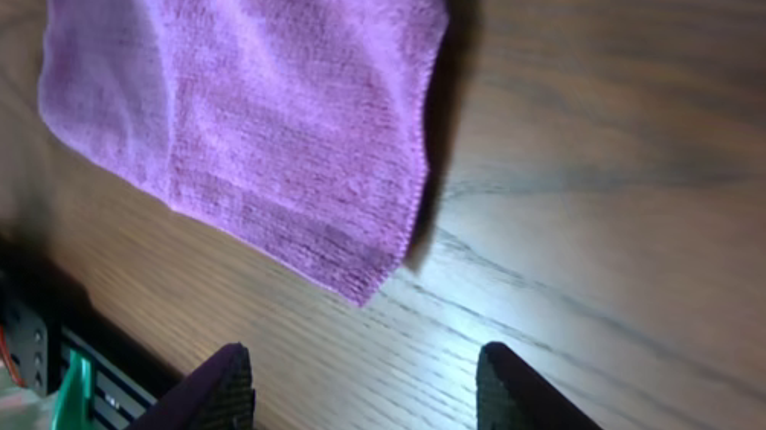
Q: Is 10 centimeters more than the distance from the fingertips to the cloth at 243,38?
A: nope
